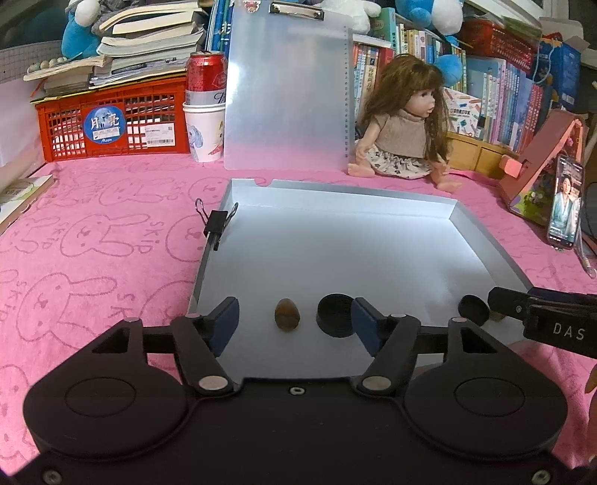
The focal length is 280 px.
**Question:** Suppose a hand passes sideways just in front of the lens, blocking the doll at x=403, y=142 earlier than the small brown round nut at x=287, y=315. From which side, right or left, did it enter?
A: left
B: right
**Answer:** B

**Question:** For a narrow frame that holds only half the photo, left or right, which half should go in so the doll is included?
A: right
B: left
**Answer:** A

